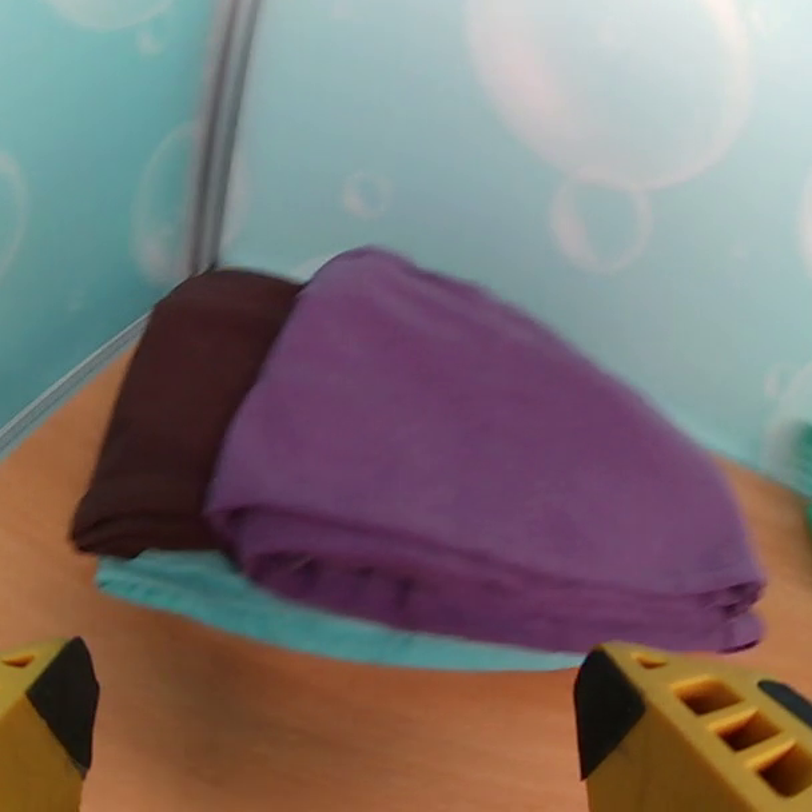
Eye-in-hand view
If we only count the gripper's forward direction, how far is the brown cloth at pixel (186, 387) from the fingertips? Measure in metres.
0.212

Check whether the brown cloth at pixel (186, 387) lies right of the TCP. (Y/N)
N

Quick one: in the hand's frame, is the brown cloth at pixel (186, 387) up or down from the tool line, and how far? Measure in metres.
down by 0.041

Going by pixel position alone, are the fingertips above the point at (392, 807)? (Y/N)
Y

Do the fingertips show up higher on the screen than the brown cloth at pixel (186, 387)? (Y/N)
N

